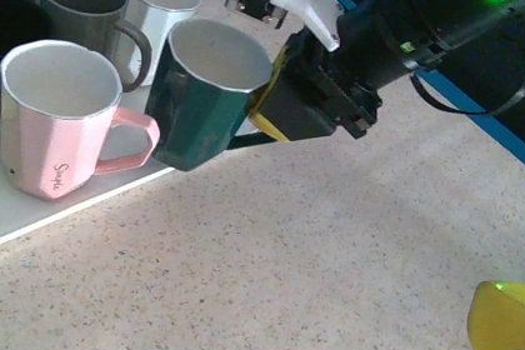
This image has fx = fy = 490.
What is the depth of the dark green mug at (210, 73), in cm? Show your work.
Physical size ≈ 11.2 cm
Endpoints: (198, 165), (218, 21)
Size in the image = √((218 − 198)² + (165 − 21)²) = 145 px
Depth = focal length × physical size / size in the image = 490 × 11.2 / 145 = 37.8 cm
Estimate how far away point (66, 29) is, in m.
0.407
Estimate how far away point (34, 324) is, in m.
0.332
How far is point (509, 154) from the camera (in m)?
0.693
